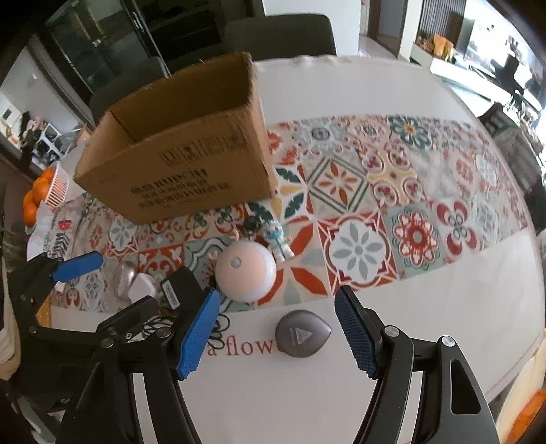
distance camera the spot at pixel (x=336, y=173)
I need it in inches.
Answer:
11.3 in
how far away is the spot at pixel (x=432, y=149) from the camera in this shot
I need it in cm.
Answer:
28.5 cm
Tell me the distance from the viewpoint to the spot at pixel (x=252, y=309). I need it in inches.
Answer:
9.5 in
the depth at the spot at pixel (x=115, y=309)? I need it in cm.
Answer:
25.9 cm
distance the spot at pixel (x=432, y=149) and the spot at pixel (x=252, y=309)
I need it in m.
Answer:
0.404 m
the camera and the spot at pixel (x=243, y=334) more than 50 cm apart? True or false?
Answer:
false
